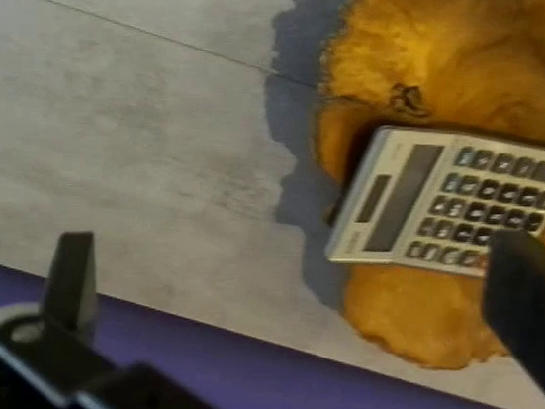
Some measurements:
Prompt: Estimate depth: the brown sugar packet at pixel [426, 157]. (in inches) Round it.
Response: I can't find the brown sugar packet in this picture.

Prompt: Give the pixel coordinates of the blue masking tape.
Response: I don't see the blue masking tape anywhere in the frame.

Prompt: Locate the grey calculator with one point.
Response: [459, 199]

